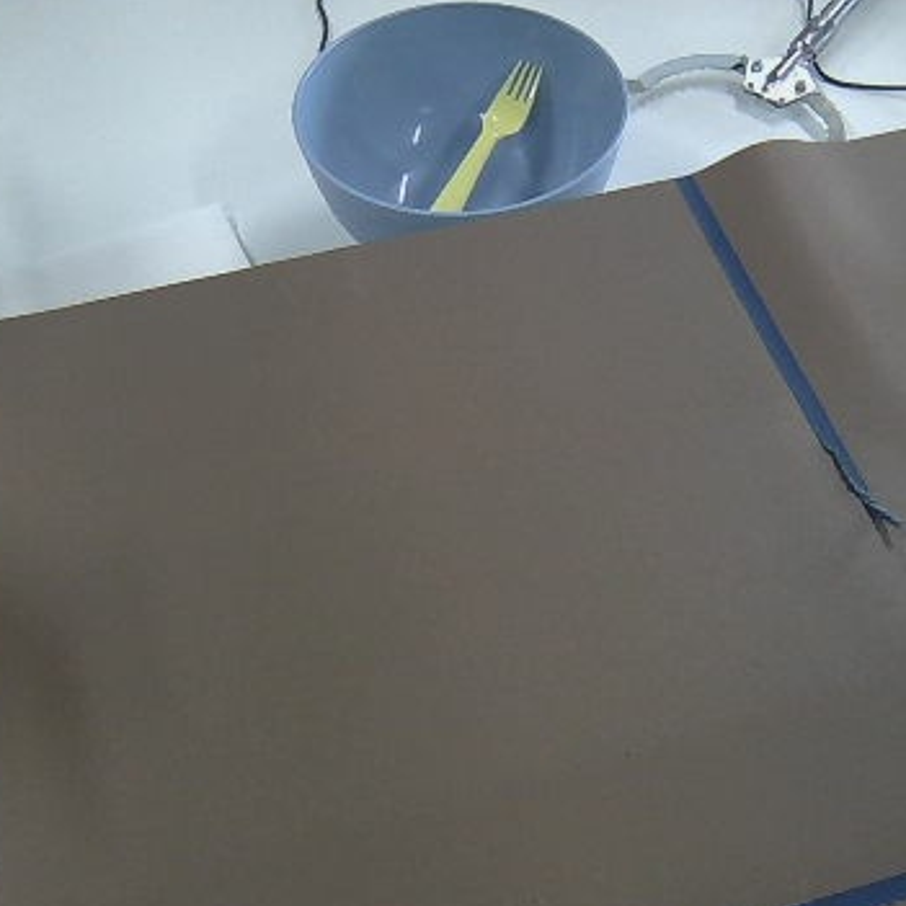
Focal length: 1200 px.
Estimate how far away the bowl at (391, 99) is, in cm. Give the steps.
True size: about 19.4 cm
Edges: (300, 144), (620, 77)
Size in the image = sqrt((620 - 300)^2 + (144 - 77)^2) = 327 px
Distance from the camera = focal length * true size / size in the image = 1200 * 19.4 / 327 = 71.2 cm
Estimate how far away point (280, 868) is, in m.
0.458
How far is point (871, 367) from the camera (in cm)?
58.0
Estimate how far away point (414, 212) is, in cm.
64.5
